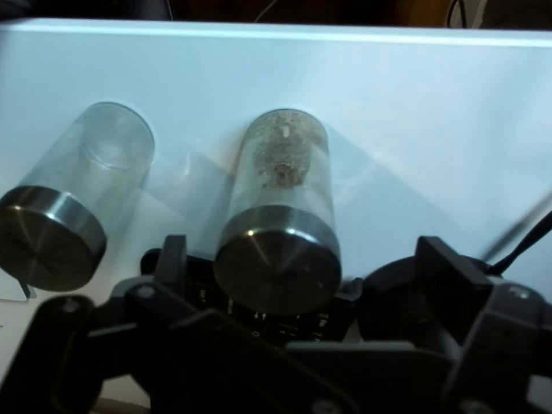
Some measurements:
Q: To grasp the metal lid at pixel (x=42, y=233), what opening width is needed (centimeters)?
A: About 4.3 cm.
